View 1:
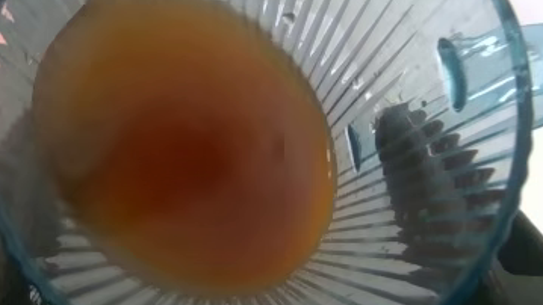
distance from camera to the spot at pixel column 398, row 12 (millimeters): 106
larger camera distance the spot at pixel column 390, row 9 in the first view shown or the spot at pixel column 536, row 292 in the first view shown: spot at pixel column 390, row 9 in the first view shown
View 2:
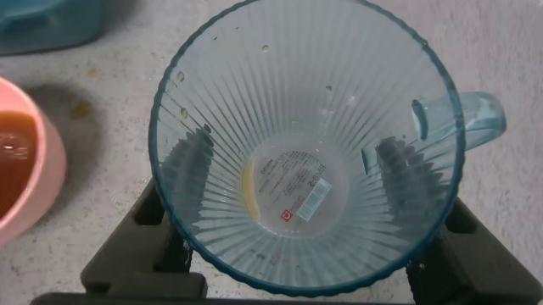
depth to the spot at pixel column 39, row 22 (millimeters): 239
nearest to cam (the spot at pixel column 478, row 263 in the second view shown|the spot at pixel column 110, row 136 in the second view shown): spot at pixel column 478, row 263 in the second view shown
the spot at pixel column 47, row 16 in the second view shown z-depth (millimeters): 236
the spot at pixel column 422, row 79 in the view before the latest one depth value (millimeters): 106
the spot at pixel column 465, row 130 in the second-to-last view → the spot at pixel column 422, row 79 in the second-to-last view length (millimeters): 15
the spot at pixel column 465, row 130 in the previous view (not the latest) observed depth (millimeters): 97
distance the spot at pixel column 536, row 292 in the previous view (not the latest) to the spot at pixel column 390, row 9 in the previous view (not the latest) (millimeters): 58
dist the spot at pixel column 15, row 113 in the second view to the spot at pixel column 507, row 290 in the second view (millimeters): 341
